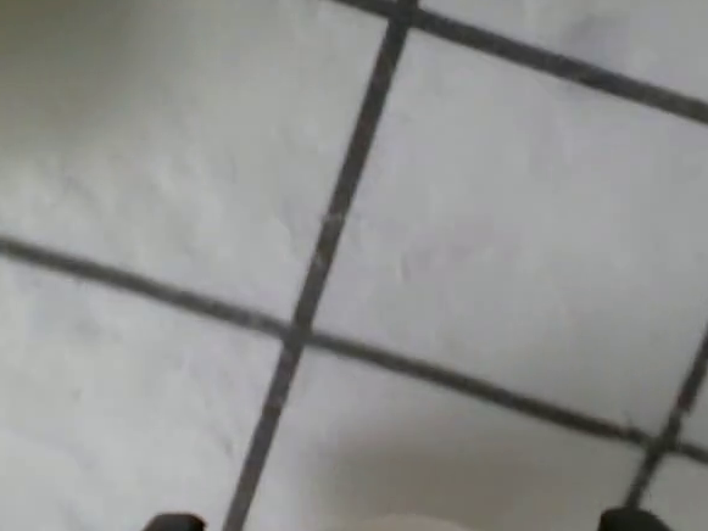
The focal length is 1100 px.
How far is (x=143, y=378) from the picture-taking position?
0.432 ft

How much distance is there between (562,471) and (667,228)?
33mm

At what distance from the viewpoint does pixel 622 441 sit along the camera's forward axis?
0.136 m

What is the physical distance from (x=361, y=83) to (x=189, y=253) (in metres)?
0.028

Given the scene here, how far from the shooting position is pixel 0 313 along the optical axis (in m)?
0.129

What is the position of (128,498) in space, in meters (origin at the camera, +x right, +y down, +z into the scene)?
(-0.028, 0.029, 0.135)

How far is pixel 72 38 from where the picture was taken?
123mm

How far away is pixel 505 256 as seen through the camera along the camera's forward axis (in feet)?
0.429

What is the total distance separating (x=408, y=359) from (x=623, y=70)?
4.2 centimetres

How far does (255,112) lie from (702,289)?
5.7 centimetres

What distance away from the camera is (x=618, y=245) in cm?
13.1

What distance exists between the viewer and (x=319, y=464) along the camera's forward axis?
13.5cm

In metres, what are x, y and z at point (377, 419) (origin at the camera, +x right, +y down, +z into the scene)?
(0.003, 0.019, 0.134)

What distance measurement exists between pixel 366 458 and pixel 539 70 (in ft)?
0.167

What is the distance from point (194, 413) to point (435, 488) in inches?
1.23

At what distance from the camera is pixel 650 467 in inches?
5.40

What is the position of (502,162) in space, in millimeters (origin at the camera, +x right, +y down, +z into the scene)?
(17, -12, 129)

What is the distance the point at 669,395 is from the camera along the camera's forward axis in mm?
135
